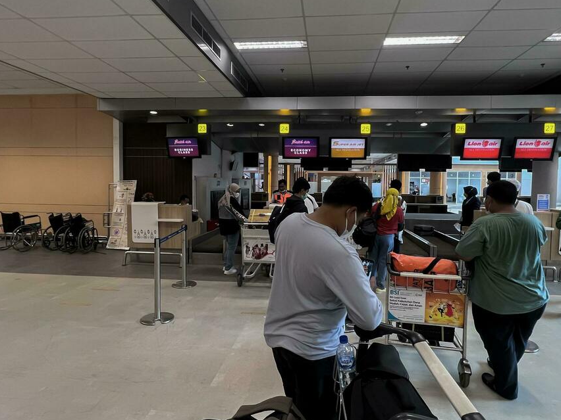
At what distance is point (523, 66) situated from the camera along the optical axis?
6.74 m

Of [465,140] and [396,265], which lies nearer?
[396,265]

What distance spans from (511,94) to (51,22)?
32.1ft

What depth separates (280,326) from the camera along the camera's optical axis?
1.68m

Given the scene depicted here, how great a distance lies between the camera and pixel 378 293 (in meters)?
5.26

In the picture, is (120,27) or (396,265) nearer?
(396,265)

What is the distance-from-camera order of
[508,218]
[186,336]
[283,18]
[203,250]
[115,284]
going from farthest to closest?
[203,250], [115,284], [283,18], [186,336], [508,218]

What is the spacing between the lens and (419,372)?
322 centimetres

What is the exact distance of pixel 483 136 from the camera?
8257mm

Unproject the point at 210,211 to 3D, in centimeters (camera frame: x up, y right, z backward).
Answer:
(-2, -236, -1223)

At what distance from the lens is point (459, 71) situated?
722 centimetres

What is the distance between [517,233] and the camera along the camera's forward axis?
270cm

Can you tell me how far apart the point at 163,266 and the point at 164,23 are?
475 centimetres

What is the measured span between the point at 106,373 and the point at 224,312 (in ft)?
5.50

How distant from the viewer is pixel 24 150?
10271mm

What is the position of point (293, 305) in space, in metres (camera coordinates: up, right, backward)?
(-0.43, 0.06, -1.63)

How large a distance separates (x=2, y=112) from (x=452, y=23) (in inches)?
452

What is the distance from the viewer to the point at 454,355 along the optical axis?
3.64m

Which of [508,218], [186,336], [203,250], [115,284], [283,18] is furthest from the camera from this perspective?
[203,250]

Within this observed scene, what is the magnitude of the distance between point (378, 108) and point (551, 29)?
3.61 m

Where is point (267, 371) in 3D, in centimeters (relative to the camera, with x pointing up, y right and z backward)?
(-143, -11, -322)

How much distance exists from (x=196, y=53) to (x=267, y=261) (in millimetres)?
3358

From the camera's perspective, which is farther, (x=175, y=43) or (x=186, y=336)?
(x=175, y=43)
